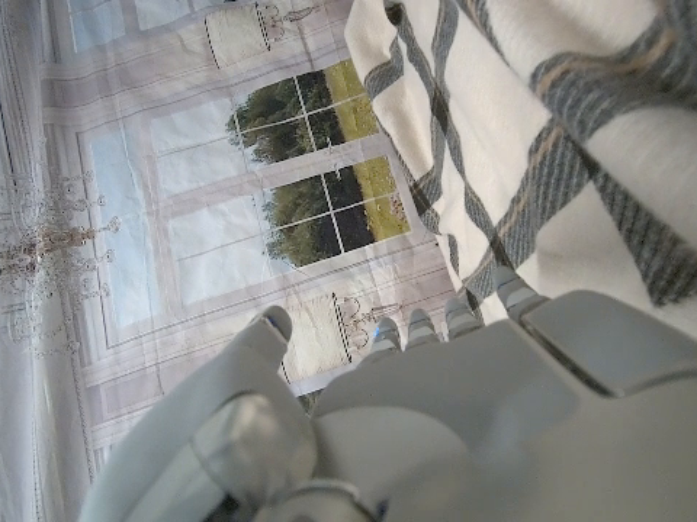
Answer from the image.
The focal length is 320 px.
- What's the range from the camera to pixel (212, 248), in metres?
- around 0.594 metres
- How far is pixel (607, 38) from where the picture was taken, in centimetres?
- around 12.0 centimetres
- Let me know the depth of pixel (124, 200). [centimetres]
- around 63.3 centimetres
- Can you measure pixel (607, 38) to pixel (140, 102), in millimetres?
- around 774 millimetres
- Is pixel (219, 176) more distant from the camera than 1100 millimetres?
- nope
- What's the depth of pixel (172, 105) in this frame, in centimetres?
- around 66.2 centimetres
